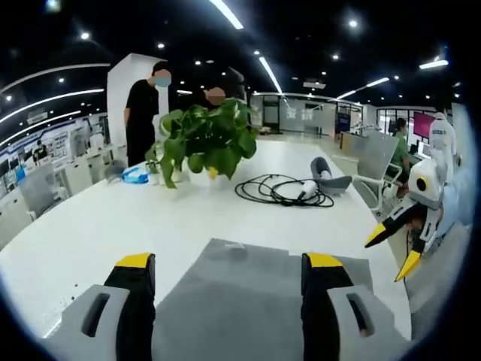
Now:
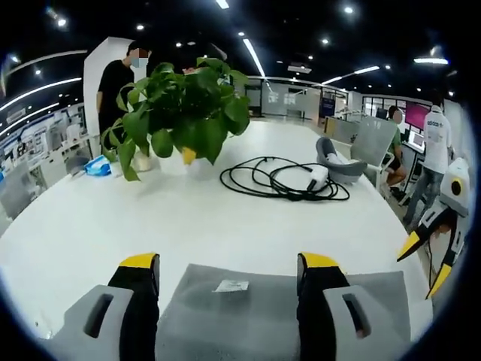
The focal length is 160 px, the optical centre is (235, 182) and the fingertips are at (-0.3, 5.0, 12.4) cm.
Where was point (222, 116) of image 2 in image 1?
[236, 146]
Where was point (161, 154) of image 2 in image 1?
[195, 170]
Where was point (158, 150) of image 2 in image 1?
[193, 168]
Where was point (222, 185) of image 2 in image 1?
[236, 194]
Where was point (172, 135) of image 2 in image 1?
[203, 158]
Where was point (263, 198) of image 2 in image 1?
[264, 204]
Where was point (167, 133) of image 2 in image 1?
[199, 156]
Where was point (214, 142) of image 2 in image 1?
[231, 164]
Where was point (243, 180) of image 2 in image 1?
[251, 191]
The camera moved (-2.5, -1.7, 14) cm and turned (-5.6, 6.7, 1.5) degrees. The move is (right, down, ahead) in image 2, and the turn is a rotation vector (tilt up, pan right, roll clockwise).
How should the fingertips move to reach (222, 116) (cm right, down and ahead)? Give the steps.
Match in image 1: (236, 146)
Lens distortion: too large to triangulate
Depth by eye ≈ 30.2 cm
Right of the camera ≈ -2.6 cm
Down from the camera ≈ -13.3 cm
From the fingertips = (right, down, depth) − fingertips = (-2.6, -13.3, 30.2) − (-0.3, 5.0, 12.4) = (-2.3, -18.3, 17.8) cm
Between the fingers? no
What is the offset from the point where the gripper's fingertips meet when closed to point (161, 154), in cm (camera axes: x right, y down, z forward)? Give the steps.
Match in image 1: (195, 170)
Lens distortion: too large to triangulate
Depth by eye ≈ 27.4 cm
Right of the camera ≈ -13.7 cm
Down from the camera ≈ -5.3 cm
From the fingertips = (right, down, depth) − fingertips = (-13.7, -5.3, 27.4) − (-0.3, 5.0, 12.4) = (-13.4, -10.3, 15.0) cm
Between the fingers? no
